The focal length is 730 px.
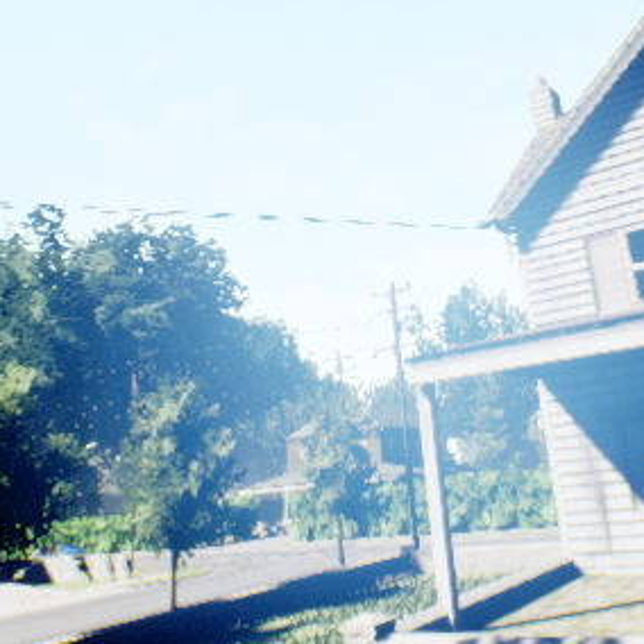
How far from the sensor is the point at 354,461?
97.0 feet

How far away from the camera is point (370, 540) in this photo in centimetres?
4621

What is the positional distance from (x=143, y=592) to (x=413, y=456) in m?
38.9

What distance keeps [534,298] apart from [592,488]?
3.72 metres

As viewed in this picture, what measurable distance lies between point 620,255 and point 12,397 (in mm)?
15105

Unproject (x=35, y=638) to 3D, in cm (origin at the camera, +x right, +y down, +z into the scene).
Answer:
(-830, 910, 2389)

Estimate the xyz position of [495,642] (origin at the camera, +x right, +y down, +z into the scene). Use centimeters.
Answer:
(175, 308, 743)

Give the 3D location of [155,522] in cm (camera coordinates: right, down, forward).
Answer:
(-493, 591, 2384)

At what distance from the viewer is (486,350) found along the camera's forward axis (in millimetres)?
9400

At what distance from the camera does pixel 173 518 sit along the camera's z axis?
77.8ft

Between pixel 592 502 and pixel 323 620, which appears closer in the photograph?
pixel 592 502

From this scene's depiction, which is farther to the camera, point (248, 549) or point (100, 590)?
point (248, 549)

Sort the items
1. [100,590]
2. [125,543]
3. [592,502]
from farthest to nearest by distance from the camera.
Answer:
[125,543] > [100,590] > [592,502]

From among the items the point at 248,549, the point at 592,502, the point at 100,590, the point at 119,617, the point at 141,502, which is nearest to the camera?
the point at 592,502

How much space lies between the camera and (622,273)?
13261 mm

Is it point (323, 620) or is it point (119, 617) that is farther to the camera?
point (119, 617)

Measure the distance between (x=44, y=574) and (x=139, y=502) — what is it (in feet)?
72.2

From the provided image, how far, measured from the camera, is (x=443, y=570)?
380 inches

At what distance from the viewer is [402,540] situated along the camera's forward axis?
43634 millimetres

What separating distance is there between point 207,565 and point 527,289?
108 ft

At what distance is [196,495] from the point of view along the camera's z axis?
76.5 feet

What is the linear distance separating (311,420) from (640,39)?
2217 cm

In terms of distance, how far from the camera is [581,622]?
9.35 meters
